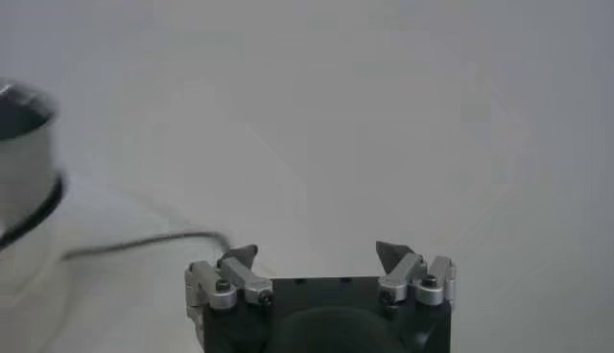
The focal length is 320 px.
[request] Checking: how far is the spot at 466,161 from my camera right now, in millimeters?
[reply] 335 millimeters.
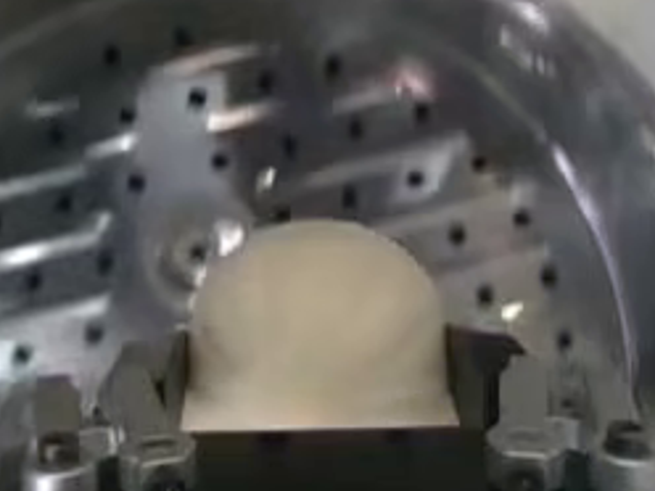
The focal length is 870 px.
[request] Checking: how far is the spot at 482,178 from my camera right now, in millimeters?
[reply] 309 millimeters.
